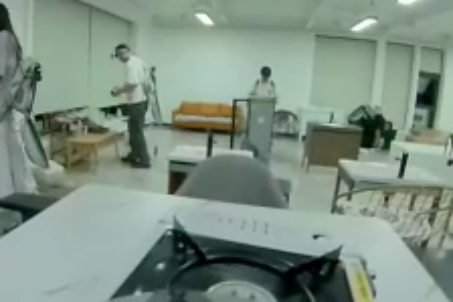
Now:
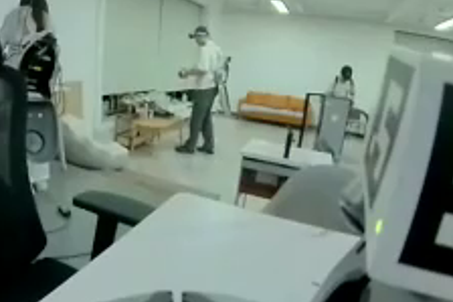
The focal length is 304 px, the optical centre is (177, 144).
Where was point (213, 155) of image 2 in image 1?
[150, 166]
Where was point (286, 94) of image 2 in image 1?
[217, 102]
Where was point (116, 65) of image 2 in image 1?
[47, 85]
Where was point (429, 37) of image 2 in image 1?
[348, 38]
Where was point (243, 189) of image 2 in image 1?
[174, 192]
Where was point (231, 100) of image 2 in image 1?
[163, 111]
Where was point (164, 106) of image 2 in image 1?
[98, 121]
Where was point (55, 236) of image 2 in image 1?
out of view
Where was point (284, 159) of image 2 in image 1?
[207, 159]
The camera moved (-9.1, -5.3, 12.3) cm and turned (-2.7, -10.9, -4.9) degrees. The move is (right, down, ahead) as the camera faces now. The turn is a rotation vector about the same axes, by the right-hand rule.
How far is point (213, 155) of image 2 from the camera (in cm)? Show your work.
Same point in image 1: (150, 166)
Lens distortion: small
Corrected for the turn = (150, 166) rotated by (2.7, 10.9, 4.9) degrees = (207, 152)
Shift in x = 207 - 213 = -6 px, too small to triangulate
Estimated depth: about 417.3 cm
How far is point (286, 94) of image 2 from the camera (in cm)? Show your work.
Same point in image 1: (217, 102)
Lens distortion: small
Corrected for the turn = (217, 102) rotated by (2.7, 10.9, 4.9) degrees = (283, 91)
Shift in x = 283 - 286 = -3 px, too small to triangulate
Estimated depth: about 518.8 cm
